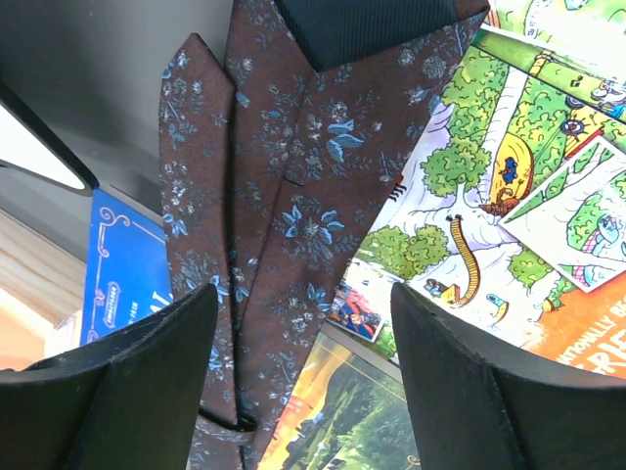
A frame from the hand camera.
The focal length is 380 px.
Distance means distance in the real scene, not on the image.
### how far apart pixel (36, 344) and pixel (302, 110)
About 32.2 cm

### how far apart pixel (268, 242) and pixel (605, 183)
About 12.0 cm

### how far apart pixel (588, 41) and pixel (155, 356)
About 13.8 cm

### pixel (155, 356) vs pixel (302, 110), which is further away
Pixel (302, 110)

